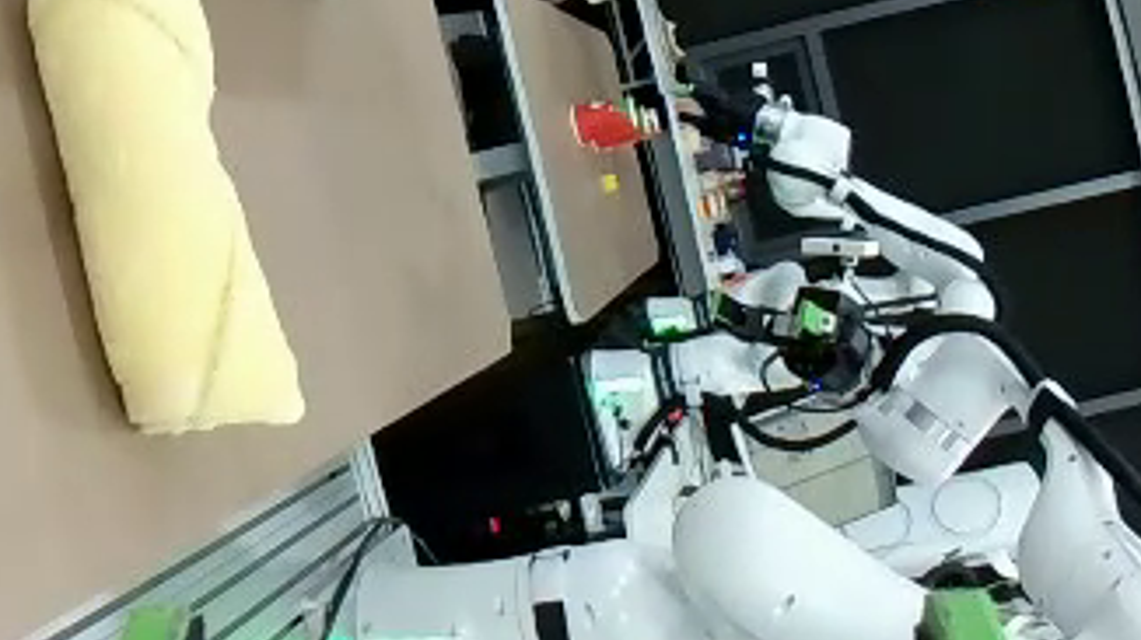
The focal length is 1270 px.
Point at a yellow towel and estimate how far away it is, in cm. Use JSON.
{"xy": [124, 57], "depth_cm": 50.6}
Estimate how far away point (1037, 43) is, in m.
4.498
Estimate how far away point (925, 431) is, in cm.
117.9
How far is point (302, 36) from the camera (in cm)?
84.8
